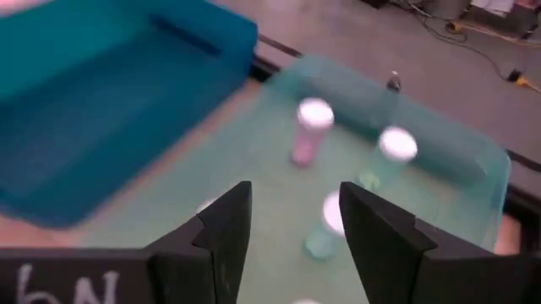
(1) Does the small bottle at (314, 111) appear on the left or right relative to the tool tip? Tell me briefly.
Solution: Right, as far as I can tell.
(2) How far in the gripper's pointing direction does the small bottle at (314, 111) lie beyond the fingertips? Tell me briefly.
Solution: Around 124 mm to go.
(3) Along the gripper's own up/down axis, how far is the small bottle at (314, 111) from the gripper's pointing line? Tell me briefly.
Solution: Moving 9 mm up aligns it.
